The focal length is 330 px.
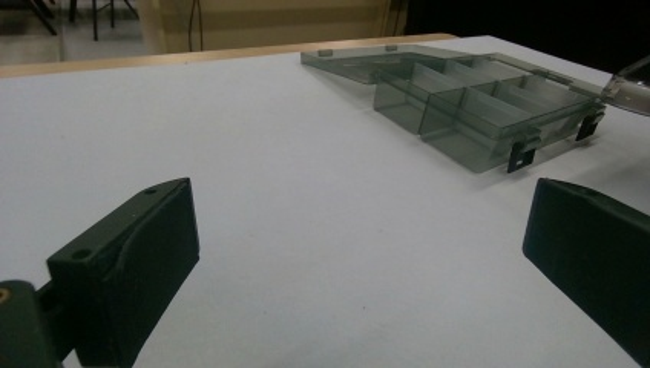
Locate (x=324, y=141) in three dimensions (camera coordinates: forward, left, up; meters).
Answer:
(0.271, 0.001, 0.034)

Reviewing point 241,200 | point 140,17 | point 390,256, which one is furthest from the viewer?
point 140,17

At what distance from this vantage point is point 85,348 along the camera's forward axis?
0.062m

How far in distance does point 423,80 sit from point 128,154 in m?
0.262

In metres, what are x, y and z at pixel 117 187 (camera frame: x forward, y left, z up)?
(0.201, 0.126, -0.002)

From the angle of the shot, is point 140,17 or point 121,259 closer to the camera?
point 121,259

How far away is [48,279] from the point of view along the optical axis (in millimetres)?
143

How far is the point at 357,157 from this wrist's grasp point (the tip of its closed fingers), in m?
0.149

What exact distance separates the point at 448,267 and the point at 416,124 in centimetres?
14.7

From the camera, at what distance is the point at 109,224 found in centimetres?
6.8

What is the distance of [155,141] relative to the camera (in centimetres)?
24.5

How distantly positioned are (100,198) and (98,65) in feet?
0.954

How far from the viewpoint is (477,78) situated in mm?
328

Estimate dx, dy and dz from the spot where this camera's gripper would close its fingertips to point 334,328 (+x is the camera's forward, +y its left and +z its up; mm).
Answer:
(31, 6, -60)

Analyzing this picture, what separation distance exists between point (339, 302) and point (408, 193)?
100mm

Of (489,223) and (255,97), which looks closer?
(489,223)

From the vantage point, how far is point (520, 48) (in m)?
0.605

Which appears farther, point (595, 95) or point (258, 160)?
point (595, 95)

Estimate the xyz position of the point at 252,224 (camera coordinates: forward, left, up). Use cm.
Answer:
(18.8, 4.1, -2.3)

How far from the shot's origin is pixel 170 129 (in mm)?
261

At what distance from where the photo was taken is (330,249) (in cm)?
18.0

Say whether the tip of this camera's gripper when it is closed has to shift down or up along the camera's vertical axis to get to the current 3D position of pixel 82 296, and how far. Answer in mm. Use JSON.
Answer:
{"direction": "down", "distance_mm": 18}

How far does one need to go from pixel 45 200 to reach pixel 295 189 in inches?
5.61

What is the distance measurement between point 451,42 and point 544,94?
1.067ft

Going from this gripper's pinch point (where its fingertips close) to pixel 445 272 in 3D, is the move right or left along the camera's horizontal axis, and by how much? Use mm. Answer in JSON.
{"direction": "right", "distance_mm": 54}

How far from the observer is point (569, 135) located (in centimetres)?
31.9

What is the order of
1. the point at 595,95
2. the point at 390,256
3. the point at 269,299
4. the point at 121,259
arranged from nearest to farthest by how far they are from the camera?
1. the point at 121,259
2. the point at 269,299
3. the point at 390,256
4. the point at 595,95
